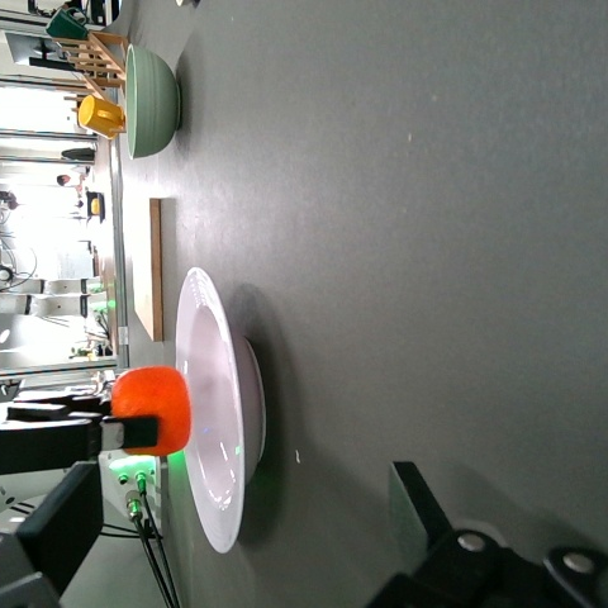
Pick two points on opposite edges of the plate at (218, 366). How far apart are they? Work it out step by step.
Actual size ≈ 17.6 cm
Opposite edges: (210, 277), (235, 541)
Size in pixels = √((235 - 210)² + (541 - 277)²) = 265 px
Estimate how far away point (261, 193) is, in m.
0.344
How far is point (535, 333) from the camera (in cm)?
14.0
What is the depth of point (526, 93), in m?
0.140
